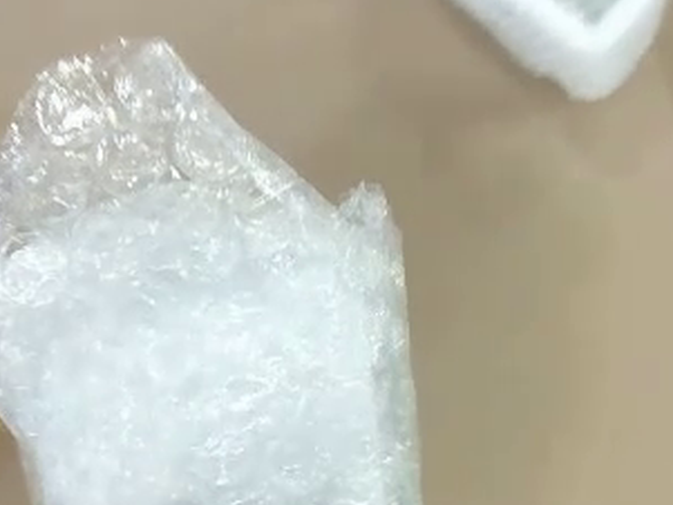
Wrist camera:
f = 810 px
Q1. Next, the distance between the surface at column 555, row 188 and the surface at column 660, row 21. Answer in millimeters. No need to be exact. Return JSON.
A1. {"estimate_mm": 135}

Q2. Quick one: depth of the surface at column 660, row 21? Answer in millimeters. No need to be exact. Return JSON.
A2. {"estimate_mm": 488}

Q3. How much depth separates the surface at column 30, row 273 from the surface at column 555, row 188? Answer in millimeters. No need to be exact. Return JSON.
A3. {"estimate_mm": 401}

